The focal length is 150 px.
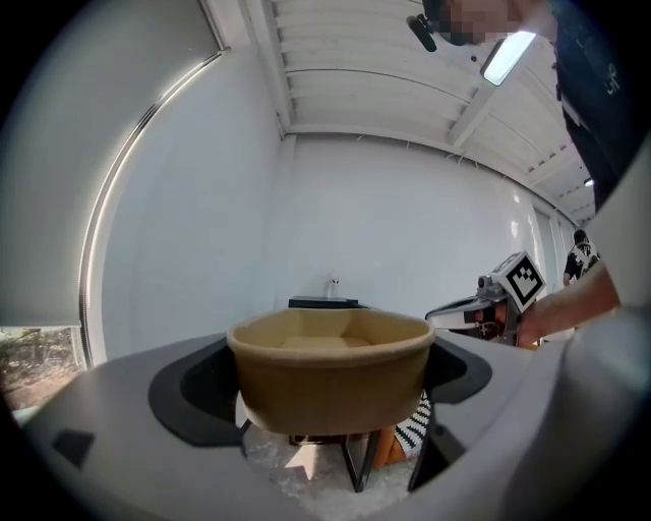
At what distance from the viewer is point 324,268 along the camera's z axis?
1260 mm

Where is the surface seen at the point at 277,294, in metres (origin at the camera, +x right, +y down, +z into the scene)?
(-0.412, 0.298, 1.208)

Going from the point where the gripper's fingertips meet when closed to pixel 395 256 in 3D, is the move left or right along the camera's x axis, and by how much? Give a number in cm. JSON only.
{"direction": "right", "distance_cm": 58.4}

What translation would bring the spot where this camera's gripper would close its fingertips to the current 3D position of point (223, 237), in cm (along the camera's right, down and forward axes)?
(-57.7, -16.7, 63.2)

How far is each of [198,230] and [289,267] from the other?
2.507ft

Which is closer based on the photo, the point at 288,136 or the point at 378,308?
the point at 378,308

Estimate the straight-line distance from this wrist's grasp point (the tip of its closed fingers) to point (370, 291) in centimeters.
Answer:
118.7

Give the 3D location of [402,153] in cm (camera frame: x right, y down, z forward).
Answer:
(89.2, -125.8, 151.4)

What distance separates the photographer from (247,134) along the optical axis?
2.721 ft

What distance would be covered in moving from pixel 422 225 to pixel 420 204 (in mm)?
241

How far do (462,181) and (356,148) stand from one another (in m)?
1.402

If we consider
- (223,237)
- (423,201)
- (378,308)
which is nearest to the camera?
(223,237)

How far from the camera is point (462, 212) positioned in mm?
1364

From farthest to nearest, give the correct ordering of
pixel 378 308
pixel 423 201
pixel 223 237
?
pixel 423 201 → pixel 378 308 → pixel 223 237

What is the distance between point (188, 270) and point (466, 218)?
2.354 metres

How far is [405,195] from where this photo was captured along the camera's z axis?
139.5 cm

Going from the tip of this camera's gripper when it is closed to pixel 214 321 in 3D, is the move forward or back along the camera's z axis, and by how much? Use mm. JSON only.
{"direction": "forward", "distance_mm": 541}

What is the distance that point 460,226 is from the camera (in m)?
1.330

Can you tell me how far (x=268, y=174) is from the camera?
1.249m

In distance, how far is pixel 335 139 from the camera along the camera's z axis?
155.0cm

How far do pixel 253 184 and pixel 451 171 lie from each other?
2.228m

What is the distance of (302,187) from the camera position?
1.413 m

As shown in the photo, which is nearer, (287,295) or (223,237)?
(223,237)

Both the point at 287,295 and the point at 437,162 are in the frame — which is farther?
the point at 437,162

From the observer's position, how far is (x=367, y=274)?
4.104 feet

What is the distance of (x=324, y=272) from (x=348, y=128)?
1.583 metres

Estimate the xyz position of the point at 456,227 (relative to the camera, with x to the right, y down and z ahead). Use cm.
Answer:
(136.1, -32.8, 132.9)
